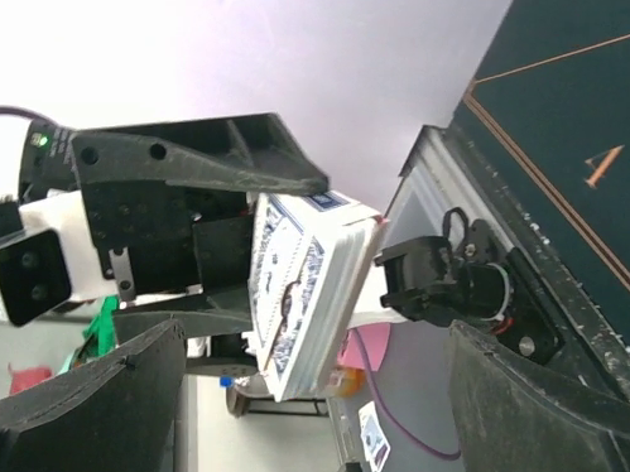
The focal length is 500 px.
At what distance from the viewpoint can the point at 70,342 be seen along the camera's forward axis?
9.068ft

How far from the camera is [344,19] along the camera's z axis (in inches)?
25.12

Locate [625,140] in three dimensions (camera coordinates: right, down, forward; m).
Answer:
(0.274, -0.084, 0.436)

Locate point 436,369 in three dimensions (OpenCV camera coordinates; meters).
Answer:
(0.166, 0.182, 0.665)

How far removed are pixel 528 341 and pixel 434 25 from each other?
1.375 feet

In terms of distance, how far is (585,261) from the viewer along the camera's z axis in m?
0.459

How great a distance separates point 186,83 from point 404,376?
521 mm

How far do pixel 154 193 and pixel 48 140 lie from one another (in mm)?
98

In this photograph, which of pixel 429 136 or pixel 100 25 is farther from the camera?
pixel 429 136

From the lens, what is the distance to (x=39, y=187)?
0.299 meters

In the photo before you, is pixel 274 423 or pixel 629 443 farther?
pixel 274 423

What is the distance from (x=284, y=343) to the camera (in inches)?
7.14

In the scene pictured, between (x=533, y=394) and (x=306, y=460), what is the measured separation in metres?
2.508

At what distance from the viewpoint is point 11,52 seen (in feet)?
1.978

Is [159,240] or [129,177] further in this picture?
[159,240]

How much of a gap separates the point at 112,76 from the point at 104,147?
472 millimetres

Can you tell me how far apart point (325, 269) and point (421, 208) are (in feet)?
2.053

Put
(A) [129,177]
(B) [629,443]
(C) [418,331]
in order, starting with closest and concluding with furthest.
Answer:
(B) [629,443]
(A) [129,177]
(C) [418,331]

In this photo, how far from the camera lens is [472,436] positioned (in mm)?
118

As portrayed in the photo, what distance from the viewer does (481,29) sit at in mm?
657

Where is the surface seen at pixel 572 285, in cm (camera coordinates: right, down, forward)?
(24.8, 4.8, 47.1)

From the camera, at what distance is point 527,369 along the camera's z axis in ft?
0.329

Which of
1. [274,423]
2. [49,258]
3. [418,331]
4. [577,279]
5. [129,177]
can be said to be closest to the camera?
[129,177]
